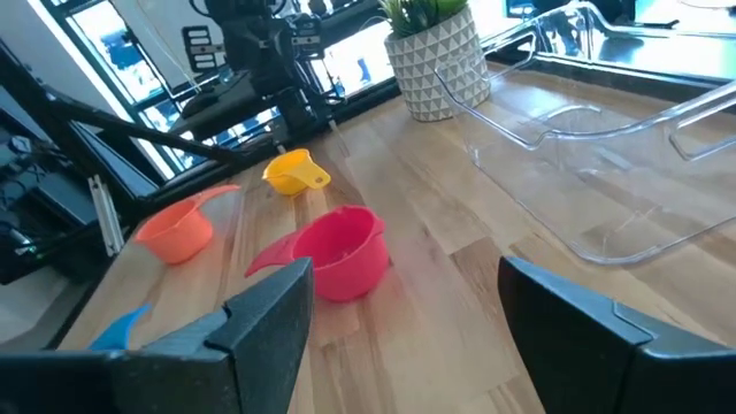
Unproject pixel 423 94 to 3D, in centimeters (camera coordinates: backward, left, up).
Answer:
(-52.9, -6.9, 16.0)

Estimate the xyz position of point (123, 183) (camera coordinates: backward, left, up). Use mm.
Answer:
(-687, 468, 44)

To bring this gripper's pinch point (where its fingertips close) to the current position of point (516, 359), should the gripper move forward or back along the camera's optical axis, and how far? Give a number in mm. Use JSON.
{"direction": "forward", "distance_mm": 111}

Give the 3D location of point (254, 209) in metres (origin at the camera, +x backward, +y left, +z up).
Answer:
(-0.542, 0.175, -0.004)

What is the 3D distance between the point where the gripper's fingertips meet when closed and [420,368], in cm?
15.6

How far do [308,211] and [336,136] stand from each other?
236mm

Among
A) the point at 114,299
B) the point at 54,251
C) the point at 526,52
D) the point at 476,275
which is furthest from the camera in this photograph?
the point at 54,251

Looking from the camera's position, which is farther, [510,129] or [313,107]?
[313,107]

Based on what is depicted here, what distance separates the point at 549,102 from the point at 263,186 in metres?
0.434

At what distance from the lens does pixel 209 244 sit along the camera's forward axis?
0.507m

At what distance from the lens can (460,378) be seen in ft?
0.733

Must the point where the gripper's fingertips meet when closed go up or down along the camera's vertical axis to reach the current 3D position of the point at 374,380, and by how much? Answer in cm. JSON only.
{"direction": "down", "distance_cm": 9.6}

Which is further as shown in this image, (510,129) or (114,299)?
(114,299)

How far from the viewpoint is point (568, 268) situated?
0.256 meters

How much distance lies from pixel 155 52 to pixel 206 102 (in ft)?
7.318

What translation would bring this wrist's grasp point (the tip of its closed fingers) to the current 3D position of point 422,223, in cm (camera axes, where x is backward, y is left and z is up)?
(-25.4, -3.6, 0.2)

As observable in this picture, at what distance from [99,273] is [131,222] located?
0.500ft

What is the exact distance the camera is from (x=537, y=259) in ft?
0.897

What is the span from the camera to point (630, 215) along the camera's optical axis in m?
0.272

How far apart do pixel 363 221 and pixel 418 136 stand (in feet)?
0.801

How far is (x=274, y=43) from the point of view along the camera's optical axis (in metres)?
0.481

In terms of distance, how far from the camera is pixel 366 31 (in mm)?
1053

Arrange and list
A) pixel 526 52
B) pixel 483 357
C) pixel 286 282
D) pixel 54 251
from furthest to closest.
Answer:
pixel 54 251 > pixel 526 52 > pixel 483 357 > pixel 286 282

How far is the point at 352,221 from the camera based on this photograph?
0.340 m

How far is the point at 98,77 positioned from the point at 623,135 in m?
3.879

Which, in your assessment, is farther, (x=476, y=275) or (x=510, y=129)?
(x=510, y=129)

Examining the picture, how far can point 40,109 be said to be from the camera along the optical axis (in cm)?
58.5
